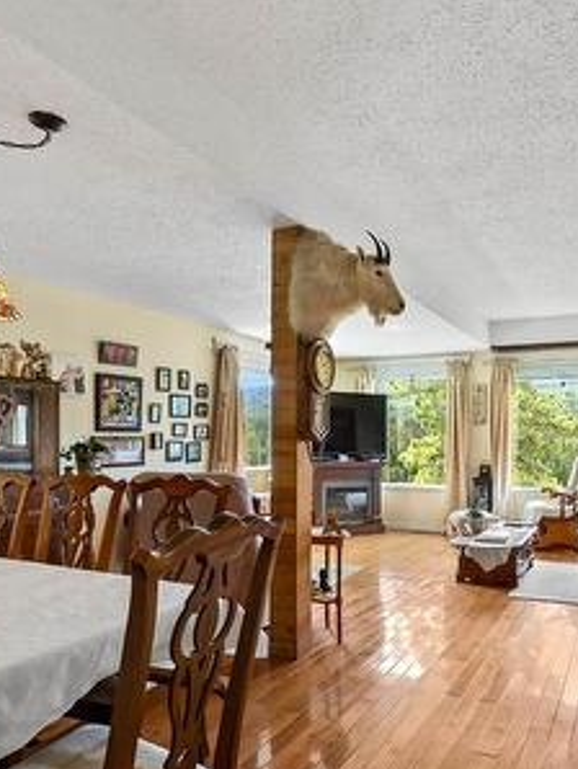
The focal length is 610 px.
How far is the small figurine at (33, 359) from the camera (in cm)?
469.7
